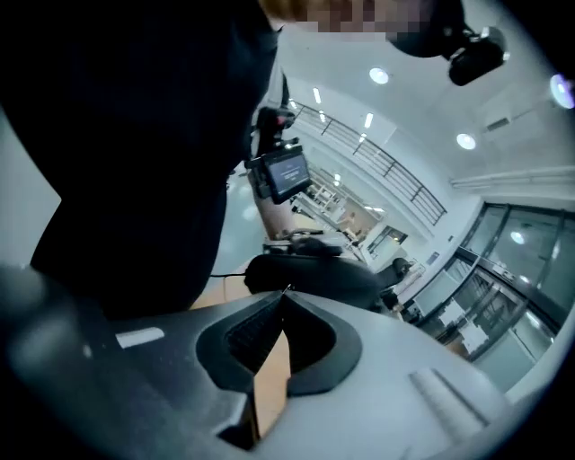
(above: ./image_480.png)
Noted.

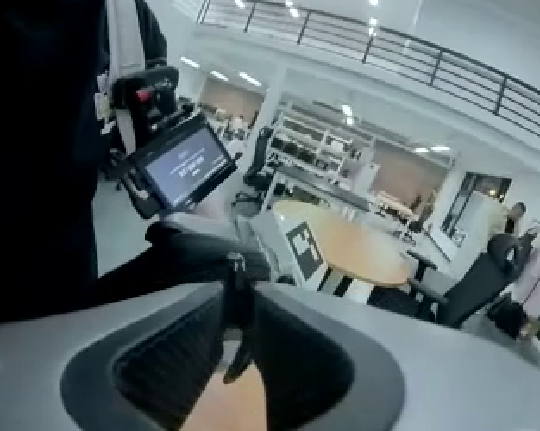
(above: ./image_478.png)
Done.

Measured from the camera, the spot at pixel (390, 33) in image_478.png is 3.35 m away.
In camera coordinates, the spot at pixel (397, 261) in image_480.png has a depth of 1.24 m.
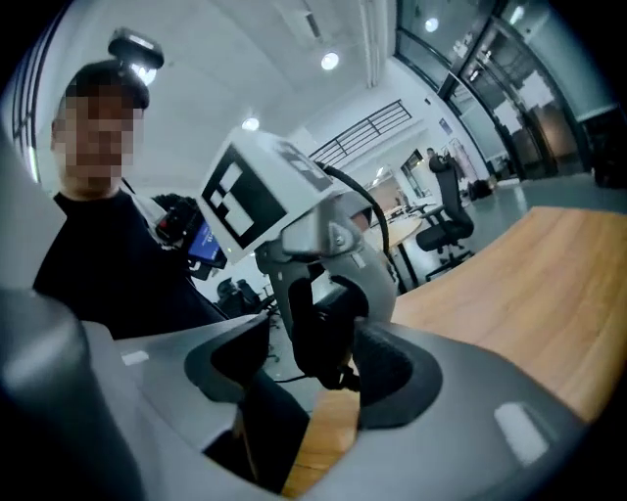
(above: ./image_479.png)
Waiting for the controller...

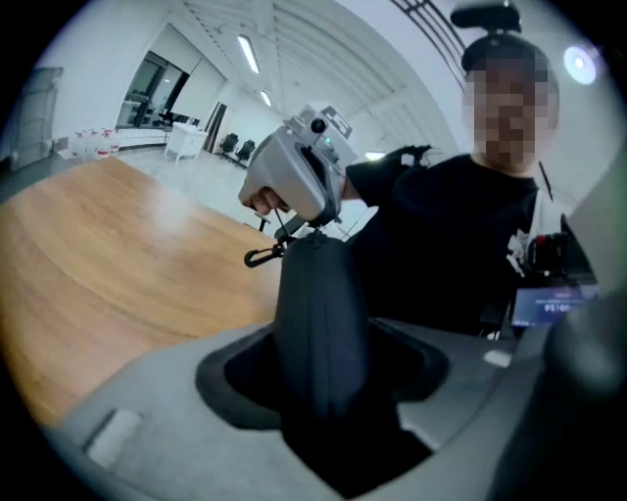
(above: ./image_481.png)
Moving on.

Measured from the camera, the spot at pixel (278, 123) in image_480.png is 0.18 m away.
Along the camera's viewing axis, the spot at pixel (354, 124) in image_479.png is 3.28 m out.
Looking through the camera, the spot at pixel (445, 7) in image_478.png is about 2.84 m away.
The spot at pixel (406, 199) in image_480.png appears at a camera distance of 3.11 m.
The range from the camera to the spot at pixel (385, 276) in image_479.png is 0.11 m.
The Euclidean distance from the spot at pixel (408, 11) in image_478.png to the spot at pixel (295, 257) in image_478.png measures 4.90 m.
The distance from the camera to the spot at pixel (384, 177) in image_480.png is 3.32 m.
